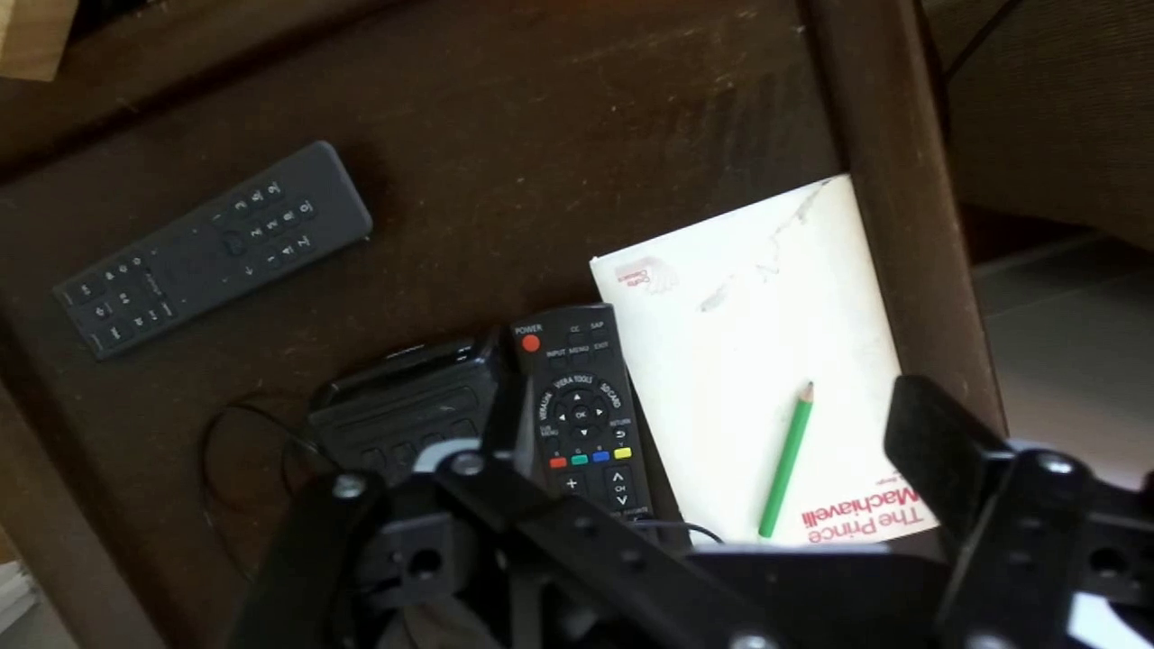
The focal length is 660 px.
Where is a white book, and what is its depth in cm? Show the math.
Location: (740, 315)
Edges: (648, 424), (895, 348)
Apparent span = √((895 - 648)² + (424 - 348)²) = 258 px
Real span ≈ 12.3 cm
Distance = focal length · real span / apparent span = 660 · 12.3 / 258 = 31.5 cm
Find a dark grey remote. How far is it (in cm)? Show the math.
Location: (216, 252)
Edges: (191, 213), (236, 298)
Apparent span = √((236 - 191)² + (298 - 213)²) = 96 px
Real span ≈ 4.3 cm
Distance = focal length · real span / apparent span = 660 · 4.3 / 96 = 29.6 cm
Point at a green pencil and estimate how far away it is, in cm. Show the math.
Location: (787, 460)
Edges: (763, 537), (811, 382)
Apparent span = √((811 - 763)² + (537 - 382)²) = 162 px
Real span ≈ 8.4 cm
Distance = focal length · real span / apparent span = 660 · 8.4 / 162 = 34.2 cm
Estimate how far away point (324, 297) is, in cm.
33.5
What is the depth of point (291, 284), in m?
0.334
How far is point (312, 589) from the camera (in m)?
0.086
